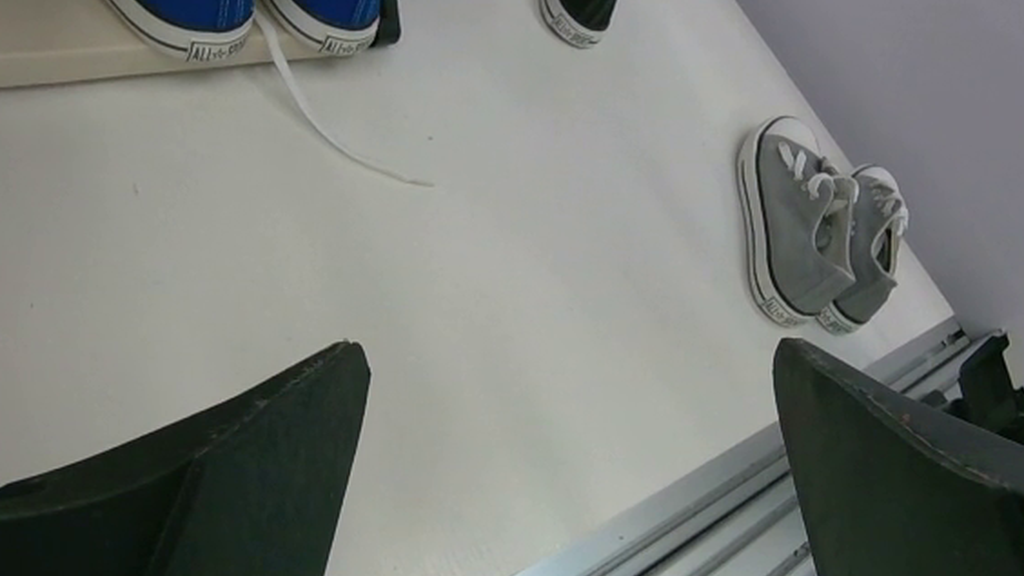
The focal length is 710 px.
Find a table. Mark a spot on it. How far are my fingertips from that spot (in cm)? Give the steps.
Where the fingertips would meet: at (567, 358), depth ≈ 14.9 cm
Table: at (520, 286), depth ≈ 49.1 cm
Forward = object depth − fingertip depth = 49.1 − 14.9 = 34.2 cm
Right of the fingertips ≈ -3.1 cm
Down from the fingertips ≈ -0.6 cm
Distance = √(forward² + right² + down²) = √(34.2² + (-3.1)² + (-0.6)²) = 34.3 cm
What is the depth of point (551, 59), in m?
0.647
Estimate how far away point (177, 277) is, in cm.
37.4
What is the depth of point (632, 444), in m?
0.472
